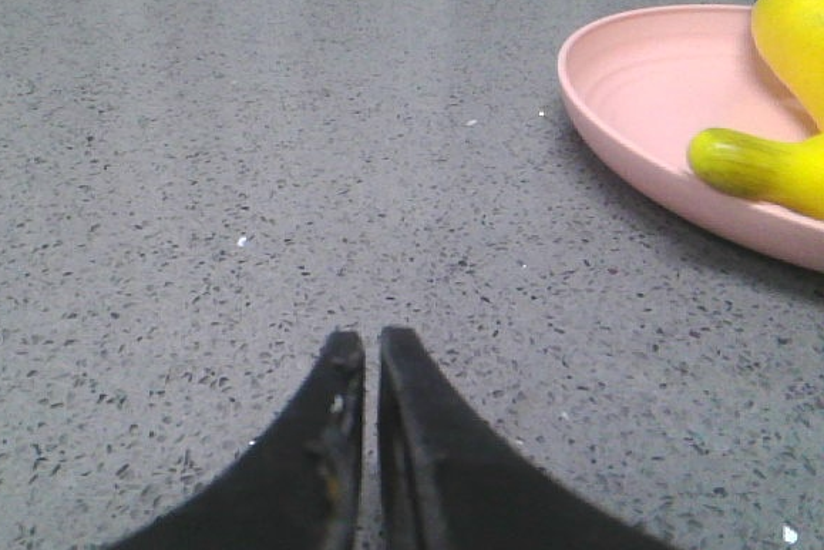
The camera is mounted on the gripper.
lateral correction for the plate seen at column 642, row 87 = Right.
range to the plate seen at column 642, row 87 = 31.3 cm.
hand-frame displacement to the banana seen at column 769, row 173 = Right by 11.1 cm, up by 1.4 cm, forward by 8.7 cm.
in-hand camera vertical offset from the gripper's centerline to the plate seen at column 642, row 87 = Up by 1.5 cm.
